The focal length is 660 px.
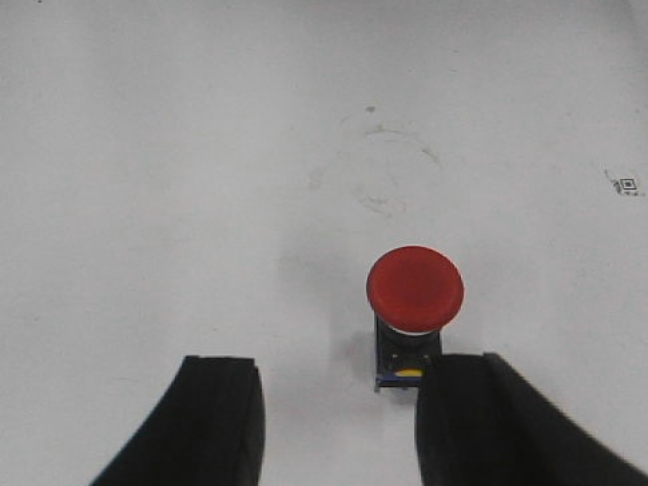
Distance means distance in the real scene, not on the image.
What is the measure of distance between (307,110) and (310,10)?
0.096 m

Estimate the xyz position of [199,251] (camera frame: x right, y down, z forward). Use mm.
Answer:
(-65, 5, 348)

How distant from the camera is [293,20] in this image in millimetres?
448

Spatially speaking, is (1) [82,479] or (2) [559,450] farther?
(1) [82,479]

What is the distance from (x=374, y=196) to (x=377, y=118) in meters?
0.058

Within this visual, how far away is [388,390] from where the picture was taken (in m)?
0.308

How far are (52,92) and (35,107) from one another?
15mm

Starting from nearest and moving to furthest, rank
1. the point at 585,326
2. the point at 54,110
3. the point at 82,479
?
the point at 82,479 < the point at 585,326 < the point at 54,110

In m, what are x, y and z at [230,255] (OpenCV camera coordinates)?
(-0.049, 0.007, 0.347)

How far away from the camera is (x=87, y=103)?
1.334 feet

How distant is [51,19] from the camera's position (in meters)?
0.452

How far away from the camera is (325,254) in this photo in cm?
35.0

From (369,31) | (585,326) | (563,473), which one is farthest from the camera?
(369,31)

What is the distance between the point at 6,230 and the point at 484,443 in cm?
33.0

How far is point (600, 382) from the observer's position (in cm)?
31.3

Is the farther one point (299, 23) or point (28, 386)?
point (299, 23)

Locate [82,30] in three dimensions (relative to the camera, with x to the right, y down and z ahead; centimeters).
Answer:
(-16.1, -14.3, 44.5)

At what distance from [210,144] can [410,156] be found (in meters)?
0.118

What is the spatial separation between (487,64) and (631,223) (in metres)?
0.138

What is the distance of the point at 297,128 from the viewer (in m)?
0.394

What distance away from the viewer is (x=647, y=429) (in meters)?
0.301

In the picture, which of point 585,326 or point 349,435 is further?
point 585,326

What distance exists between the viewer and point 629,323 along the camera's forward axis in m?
0.328
